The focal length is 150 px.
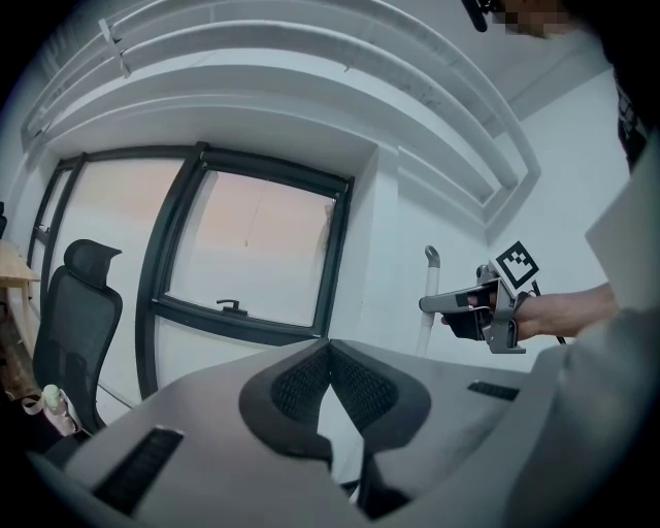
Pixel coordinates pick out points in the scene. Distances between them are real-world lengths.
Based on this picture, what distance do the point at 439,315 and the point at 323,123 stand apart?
996 mm

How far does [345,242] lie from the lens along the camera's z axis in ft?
2.437

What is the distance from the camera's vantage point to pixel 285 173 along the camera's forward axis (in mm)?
743

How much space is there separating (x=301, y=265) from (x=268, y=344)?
41.5 centimetres

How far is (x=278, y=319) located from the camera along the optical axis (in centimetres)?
72.1

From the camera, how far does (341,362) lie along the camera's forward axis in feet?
0.295

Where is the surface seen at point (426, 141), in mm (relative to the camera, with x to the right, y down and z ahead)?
(556, -699, 670)

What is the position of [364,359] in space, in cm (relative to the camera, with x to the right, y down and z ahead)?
(2.0, 5.4, 7.9)

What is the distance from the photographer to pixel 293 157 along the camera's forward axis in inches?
29.51

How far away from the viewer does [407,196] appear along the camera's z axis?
2.127ft

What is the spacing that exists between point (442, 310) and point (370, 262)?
30.2 cm

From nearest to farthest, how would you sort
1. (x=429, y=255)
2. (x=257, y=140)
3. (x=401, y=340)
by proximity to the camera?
(x=429, y=255), (x=401, y=340), (x=257, y=140)

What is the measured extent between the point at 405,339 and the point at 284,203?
0.865 m

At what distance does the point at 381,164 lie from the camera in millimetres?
576

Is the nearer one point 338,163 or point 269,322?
point 269,322

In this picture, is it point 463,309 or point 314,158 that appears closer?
point 463,309

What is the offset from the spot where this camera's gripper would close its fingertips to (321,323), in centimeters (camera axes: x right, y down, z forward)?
(-4.6, 23.2, 60.6)

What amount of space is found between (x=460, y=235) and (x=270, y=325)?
1123 millimetres

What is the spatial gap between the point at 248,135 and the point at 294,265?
28.24 inches

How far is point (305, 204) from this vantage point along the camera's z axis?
0.818 meters

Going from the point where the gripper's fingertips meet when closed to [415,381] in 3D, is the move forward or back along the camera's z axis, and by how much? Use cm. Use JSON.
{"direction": "back", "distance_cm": 5.5}

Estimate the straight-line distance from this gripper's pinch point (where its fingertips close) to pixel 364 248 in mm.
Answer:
460

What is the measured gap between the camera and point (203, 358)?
0.581 metres

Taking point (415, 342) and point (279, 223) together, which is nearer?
point (415, 342)

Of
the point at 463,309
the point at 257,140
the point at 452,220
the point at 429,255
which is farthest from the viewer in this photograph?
the point at 452,220

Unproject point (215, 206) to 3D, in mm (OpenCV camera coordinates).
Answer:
(-606, -303, 694)

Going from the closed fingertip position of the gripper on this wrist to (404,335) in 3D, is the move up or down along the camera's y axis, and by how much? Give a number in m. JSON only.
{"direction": "down", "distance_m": 0.233}
